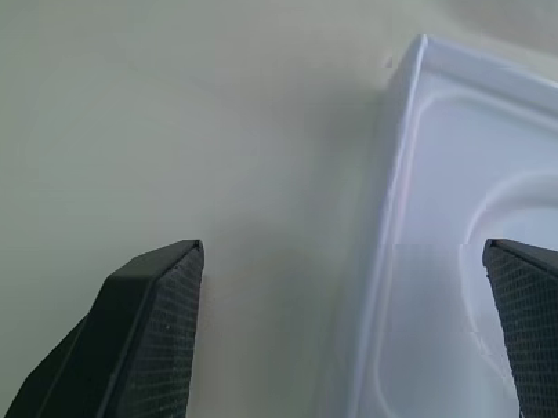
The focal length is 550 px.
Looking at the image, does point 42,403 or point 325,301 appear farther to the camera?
point 325,301

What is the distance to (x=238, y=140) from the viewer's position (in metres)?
0.128

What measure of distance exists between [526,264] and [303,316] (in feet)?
0.151

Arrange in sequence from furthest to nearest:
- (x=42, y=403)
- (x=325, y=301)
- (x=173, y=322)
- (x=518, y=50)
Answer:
(x=518, y=50) → (x=325, y=301) → (x=173, y=322) → (x=42, y=403)

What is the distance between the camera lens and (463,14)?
16.0cm

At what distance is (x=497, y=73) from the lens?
13.6 cm

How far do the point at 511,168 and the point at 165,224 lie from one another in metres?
0.084

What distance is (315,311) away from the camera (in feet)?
0.368

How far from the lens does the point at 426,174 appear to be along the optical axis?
5.07 inches

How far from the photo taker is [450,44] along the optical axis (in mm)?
133

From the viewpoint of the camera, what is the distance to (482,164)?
0.132m

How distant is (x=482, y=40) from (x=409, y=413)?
0.108 m

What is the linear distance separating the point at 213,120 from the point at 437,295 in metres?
0.065

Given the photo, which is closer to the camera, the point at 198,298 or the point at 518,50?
the point at 198,298

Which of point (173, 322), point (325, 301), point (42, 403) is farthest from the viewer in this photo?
point (325, 301)

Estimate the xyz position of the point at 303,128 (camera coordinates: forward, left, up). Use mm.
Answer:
(132, -6, 19)

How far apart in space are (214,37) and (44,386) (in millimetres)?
101

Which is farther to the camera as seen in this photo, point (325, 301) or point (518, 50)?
point (518, 50)

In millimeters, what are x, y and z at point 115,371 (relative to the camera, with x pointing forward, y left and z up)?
(62, 19, -19)

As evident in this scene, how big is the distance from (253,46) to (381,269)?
67 mm

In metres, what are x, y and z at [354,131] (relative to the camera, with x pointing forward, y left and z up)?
(0.133, -0.018, 0.019)

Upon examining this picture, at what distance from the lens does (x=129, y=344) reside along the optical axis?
0.065 metres

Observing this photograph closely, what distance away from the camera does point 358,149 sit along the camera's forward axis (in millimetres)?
131
